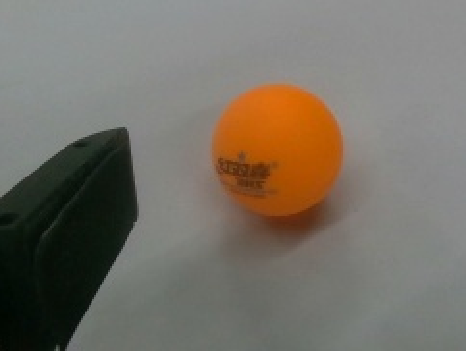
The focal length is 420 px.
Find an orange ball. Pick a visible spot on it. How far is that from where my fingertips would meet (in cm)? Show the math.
Where the fingertips would meet: pixel (313, 147), depth ≈ 11.4 cm
Orange ball: pixel (278, 137), depth ≈ 11.3 cm
Ahead = object depth − fingertip depth = 11.3 − 11.4 = -0.1 cm
Right of the fingertips ≈ -0.9 cm
Down from the fingertips ≈ -0.3 cm
Total distance = √(ahead² + right² + down²) = √((-0.1)² + (-0.9)² + (-0.3)²) = 1.0 cm
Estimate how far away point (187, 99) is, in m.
0.163
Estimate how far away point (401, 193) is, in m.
0.148
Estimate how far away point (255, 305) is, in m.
0.122
